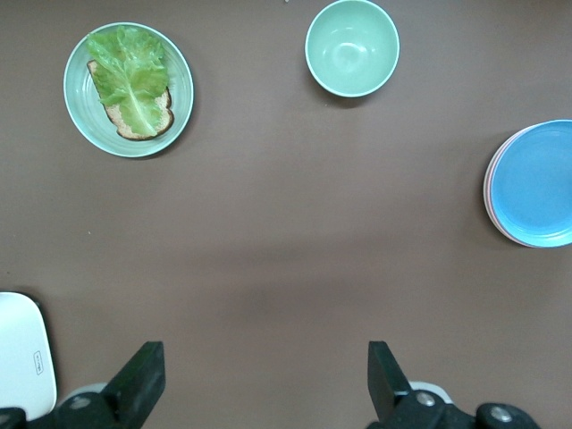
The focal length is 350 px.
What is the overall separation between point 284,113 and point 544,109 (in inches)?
16.37

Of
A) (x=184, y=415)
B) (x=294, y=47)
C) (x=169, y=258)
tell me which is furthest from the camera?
(x=184, y=415)

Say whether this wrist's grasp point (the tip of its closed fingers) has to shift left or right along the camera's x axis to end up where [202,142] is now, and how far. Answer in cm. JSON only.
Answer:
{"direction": "left", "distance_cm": 12.9}

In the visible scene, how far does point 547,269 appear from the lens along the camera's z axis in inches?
22.95

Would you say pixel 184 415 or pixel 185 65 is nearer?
pixel 185 65

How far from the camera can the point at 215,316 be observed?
59.7cm

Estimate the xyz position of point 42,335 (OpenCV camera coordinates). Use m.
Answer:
(-0.420, 0.200, 0.585)

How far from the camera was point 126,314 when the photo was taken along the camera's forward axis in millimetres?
598

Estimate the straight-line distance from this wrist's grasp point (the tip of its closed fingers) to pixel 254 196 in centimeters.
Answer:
41.9

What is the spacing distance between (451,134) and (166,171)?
466 millimetres

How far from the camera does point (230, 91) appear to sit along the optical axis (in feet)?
1.80

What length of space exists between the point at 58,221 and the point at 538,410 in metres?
0.90

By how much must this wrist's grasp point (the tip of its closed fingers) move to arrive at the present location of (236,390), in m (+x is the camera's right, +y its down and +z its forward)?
(-0.083, 0.244, 0.451)

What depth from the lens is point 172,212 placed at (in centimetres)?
57.4

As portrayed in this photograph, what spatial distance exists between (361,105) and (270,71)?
154mm

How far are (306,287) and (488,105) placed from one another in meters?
0.42

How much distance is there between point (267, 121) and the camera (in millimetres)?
554

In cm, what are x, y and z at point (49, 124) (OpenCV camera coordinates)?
(-38.8, -15.2, 55.7)

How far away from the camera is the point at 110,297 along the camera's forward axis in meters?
0.59

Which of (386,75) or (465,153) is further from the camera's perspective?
(465,153)

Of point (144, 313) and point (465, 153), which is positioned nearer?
point (465, 153)

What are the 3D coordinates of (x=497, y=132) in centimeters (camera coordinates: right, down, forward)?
(33.6, -13.8, 55.4)

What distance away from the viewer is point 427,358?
1.980 feet

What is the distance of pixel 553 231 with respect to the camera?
1.824ft

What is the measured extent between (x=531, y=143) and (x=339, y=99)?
312mm

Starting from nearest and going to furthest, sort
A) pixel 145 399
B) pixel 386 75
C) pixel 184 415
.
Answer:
pixel 145 399, pixel 386 75, pixel 184 415

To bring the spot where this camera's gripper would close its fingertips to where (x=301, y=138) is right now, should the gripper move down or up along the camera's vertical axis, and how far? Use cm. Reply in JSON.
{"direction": "up", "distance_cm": 19.0}
